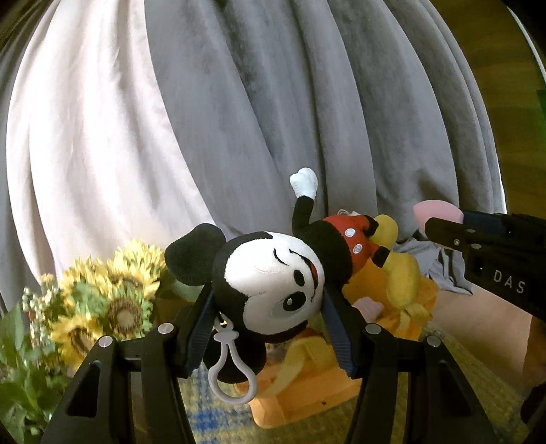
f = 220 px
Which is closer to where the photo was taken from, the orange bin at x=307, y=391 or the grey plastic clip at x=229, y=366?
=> the grey plastic clip
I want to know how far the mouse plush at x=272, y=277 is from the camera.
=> about 9.5 centimeters
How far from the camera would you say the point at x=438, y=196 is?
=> about 37.5 centimeters
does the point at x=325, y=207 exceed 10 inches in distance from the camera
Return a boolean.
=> true
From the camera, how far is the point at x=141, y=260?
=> about 26.6 centimeters
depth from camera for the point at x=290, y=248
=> about 10.8 centimeters
